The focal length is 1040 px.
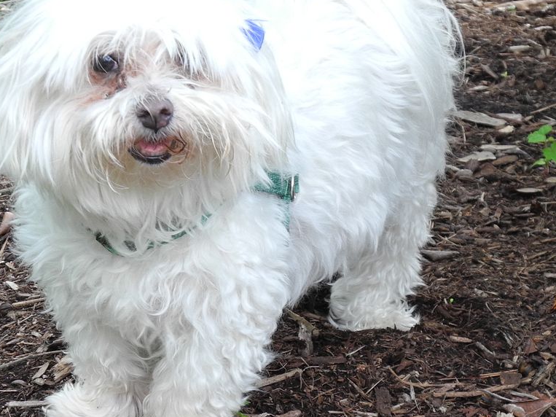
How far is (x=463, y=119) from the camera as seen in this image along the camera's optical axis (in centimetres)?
436

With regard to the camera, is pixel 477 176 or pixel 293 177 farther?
pixel 477 176

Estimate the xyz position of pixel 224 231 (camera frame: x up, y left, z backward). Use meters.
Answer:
(-0.06, 0.13, -2.49)

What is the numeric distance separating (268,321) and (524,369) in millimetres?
879

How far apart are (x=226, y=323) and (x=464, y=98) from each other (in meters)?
2.27

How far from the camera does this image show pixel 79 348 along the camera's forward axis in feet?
9.15

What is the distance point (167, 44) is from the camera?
2.23 meters

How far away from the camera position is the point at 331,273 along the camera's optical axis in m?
3.16

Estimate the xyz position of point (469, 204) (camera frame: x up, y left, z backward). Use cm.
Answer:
(1, -72, -392)

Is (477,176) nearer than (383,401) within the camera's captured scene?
No

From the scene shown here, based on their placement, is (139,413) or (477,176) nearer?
(139,413)

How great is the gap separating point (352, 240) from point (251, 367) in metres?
0.57

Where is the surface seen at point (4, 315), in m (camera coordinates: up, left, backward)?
(-0.35, 0.89, -3.32)

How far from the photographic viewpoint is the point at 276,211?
2637mm

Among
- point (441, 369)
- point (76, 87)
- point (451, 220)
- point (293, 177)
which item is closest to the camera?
point (76, 87)

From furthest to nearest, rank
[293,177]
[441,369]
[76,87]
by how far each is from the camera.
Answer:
[441,369] > [293,177] > [76,87]

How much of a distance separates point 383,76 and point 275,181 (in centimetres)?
59

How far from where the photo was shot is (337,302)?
3478mm

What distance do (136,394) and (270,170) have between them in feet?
2.87

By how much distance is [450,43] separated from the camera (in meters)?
3.46

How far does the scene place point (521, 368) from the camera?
3.09m

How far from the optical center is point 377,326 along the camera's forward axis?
3362 mm

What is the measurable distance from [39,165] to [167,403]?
81cm
